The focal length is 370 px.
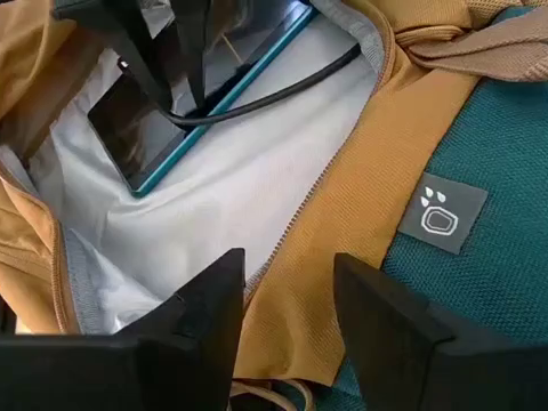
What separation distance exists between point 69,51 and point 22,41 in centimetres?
3.3

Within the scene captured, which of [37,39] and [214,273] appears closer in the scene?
[214,273]

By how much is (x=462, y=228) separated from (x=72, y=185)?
260mm

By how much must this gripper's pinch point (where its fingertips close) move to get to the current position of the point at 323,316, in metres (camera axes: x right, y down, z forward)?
(0.012, 0.016, 0.011)

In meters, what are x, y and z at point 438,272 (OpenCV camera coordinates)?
(0.050, 0.020, 0.114)

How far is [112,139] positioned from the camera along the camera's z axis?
26.8 cm

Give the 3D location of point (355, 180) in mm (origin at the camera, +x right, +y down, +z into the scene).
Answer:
(28, -8, 128)

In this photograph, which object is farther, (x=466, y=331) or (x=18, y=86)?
(x=18, y=86)

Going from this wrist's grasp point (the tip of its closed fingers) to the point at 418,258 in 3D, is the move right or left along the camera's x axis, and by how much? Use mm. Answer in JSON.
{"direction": "right", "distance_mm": 41}

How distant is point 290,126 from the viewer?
210mm

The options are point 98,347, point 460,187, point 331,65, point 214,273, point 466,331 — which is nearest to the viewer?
point 98,347

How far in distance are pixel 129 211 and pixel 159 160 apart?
0.041m

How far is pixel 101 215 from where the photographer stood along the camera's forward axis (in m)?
0.250

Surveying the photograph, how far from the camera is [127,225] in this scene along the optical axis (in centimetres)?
24.1

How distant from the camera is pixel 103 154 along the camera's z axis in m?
0.269

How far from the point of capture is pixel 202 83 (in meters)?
0.224

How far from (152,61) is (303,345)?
175 mm

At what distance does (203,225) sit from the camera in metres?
0.216

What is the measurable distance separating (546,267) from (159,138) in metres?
0.216

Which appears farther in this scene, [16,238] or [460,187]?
[16,238]

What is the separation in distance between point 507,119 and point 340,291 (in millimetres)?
79

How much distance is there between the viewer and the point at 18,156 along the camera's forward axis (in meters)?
0.277

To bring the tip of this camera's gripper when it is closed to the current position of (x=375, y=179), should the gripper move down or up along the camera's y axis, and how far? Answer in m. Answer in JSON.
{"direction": "up", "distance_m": 0.029}

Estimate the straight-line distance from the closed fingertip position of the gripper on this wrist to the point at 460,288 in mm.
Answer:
51

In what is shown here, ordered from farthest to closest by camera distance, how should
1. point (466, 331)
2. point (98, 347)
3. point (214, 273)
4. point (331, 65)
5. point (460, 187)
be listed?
point (331, 65) > point (460, 187) > point (214, 273) > point (466, 331) > point (98, 347)

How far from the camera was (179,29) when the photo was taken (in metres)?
0.195

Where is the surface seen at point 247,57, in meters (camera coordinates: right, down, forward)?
(-0.017, -0.093, 0.231)
